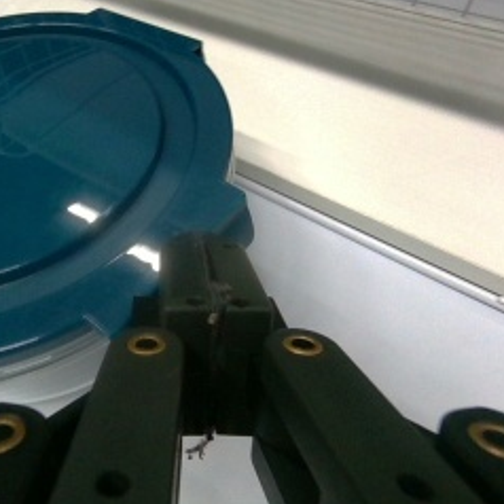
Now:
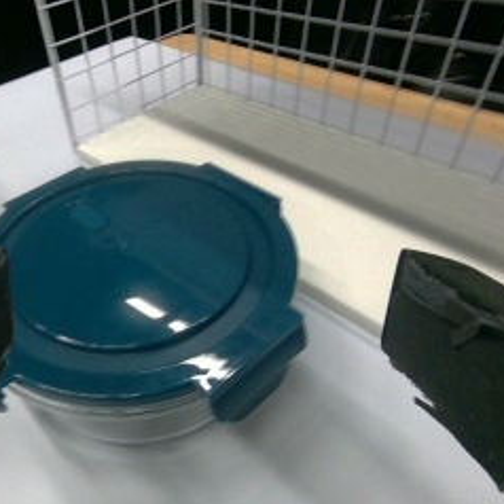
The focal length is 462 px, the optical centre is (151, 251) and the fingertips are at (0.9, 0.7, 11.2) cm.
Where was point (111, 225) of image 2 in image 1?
out of view
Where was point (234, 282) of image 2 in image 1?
[143, 159]
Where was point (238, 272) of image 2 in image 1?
[147, 144]
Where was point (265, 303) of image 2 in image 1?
[191, 183]
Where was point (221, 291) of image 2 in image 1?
[126, 171]
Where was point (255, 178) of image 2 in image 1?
[171, 28]
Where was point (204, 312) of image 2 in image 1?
[105, 202]
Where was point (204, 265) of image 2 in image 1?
[100, 142]
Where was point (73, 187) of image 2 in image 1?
out of view
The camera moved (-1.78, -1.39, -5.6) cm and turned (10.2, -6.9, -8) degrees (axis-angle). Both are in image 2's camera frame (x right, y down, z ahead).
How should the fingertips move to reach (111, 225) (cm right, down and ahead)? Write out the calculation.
In image 1: out of view, so can't triangulate
Depth ≈ 21.7 cm
Right of the camera = (x - centre x) * depth / focal length = (111 - 151) * 21.7 / 462 = -1.9 cm
Down from the camera = (y - centre y) * depth / focal length = (225 - 251) * 21.7 / 462 = -1.2 cm
From the fingertips = (right, down, depth) - fingertips = (-1.9, -1.2, 21.7) - (0.9, 0.7, 11.2) = (-2.8, -1.9, 10.5) cm
Would the fingertips close on that exact spot? no
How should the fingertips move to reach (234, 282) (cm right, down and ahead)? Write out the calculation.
In image 1: (143, 159)
Lens distortion: small
Without the rotation = (143, 159) rotated by (-10.2, 6.9, 8) degrees = (205, 246)
Shift in y = 246 - 282 = -36 px
Pixels from centre = 246 - 251 = -5 px
Depth = (focal length * move down - pixels from centre * move ahead) / shift = (462 * (-1.39) - (-5) * (-5.6)) / (-36) = (-642.18 - 28) / (-36) = -670.18 / (-36) = 18.6 cm
Right of the camera = (x - centre x) * depth / focal length = (234 - 151) * 18.6 / 462 = 3.3 cm
Down from the camera = (y - centre y) * depth / focal length = (282 - 251) * 18.6 / 462 = 1.2 cm
From the fingertips = (right, down, depth) - fingertips = (3.3, 1.2, 18.6) - (0.9, 0.7, 11.2) = (2.4, 0.5, 7.4) cm
Would the fingertips close on that exact spot? no
